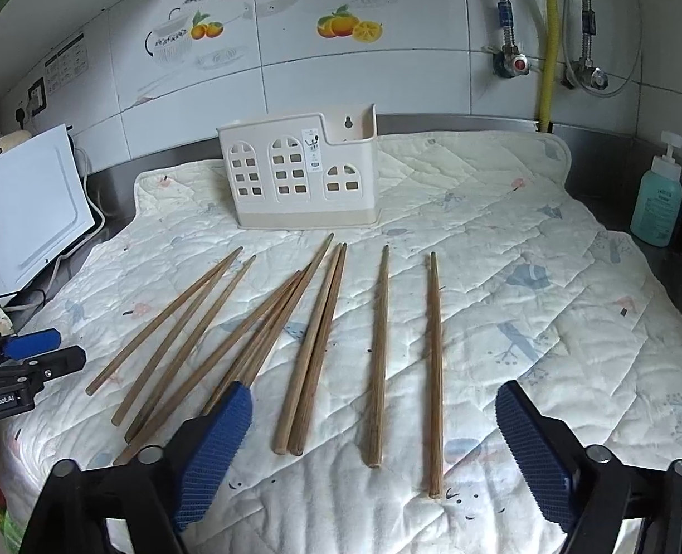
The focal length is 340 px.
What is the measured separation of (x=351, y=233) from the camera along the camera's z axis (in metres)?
0.399

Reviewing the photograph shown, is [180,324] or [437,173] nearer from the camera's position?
[180,324]

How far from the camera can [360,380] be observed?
0.719 ft

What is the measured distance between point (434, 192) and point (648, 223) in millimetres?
326

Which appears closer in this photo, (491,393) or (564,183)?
(491,393)

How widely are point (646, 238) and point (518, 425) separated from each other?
1.492 ft

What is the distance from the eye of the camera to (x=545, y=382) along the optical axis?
18.9 centimetres

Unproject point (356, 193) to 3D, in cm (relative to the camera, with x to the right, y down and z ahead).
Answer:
(1.7, -9.8, 39.3)

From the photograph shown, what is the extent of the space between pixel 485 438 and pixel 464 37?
534 mm

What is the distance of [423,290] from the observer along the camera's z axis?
11.48 inches

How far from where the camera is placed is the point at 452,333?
24.2 centimetres

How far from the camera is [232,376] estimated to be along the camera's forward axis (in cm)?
22.9

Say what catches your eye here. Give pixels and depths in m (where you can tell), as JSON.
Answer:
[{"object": "quilted mat", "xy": [568, 304], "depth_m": 0.245}, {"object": "cream utensil holder", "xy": [297, 176], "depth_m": 0.392}, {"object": "white appliance", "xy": [22, 215]}]

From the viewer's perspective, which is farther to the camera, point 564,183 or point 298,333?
point 564,183

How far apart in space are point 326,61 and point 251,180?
0.795 ft

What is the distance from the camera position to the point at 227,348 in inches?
10.21

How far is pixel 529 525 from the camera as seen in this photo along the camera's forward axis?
0.117m

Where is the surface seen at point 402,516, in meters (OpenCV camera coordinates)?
(0.028, 0.118, 0.138)
